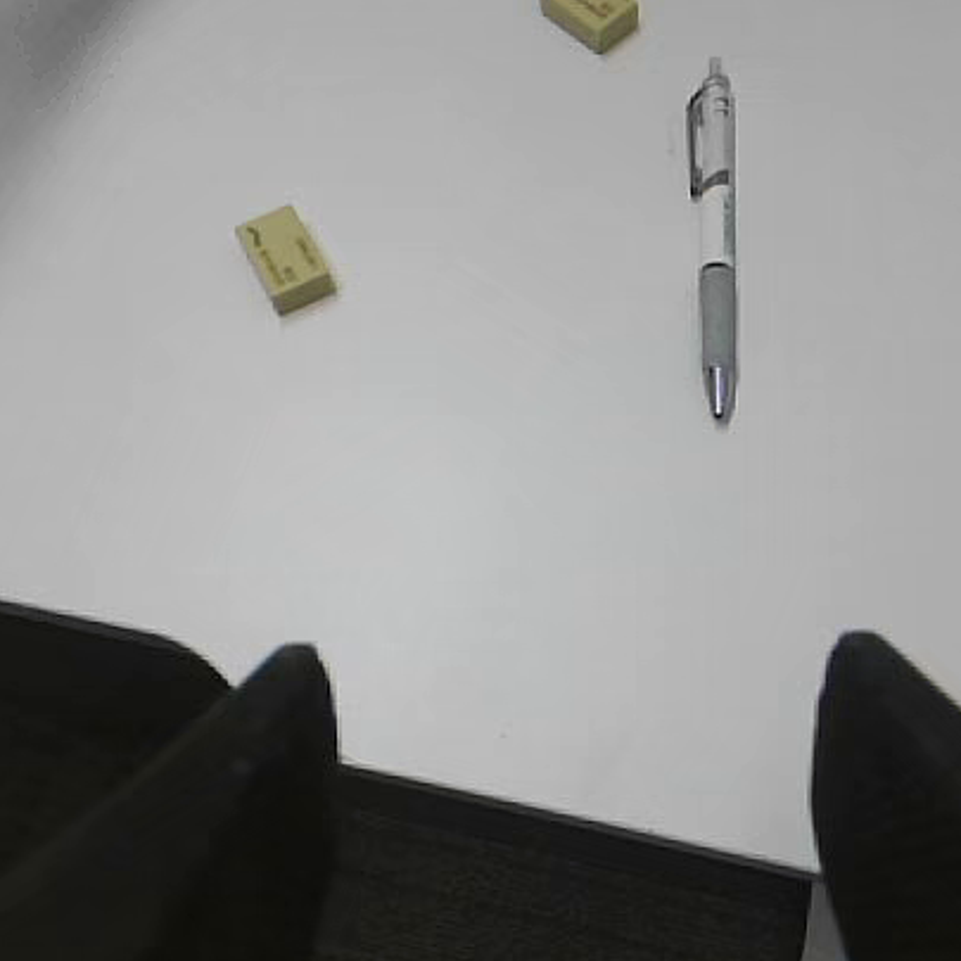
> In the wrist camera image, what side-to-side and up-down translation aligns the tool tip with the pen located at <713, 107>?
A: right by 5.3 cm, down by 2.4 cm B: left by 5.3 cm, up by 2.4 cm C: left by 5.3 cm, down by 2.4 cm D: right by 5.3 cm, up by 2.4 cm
D
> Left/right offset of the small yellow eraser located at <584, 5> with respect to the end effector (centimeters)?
right by 0.8 cm
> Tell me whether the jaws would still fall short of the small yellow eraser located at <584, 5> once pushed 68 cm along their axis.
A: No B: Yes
A
